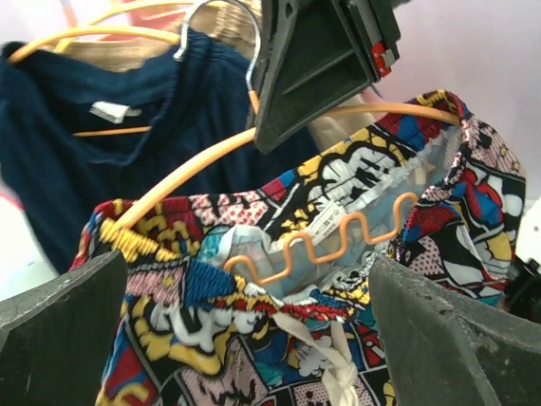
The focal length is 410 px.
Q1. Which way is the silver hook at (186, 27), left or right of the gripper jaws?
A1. Left!

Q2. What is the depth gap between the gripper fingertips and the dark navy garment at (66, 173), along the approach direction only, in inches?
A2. I'd say 11 in.

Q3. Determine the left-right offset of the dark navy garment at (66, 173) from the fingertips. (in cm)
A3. Approximately 22 cm left.

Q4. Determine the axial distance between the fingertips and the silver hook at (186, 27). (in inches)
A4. 11 in forward.

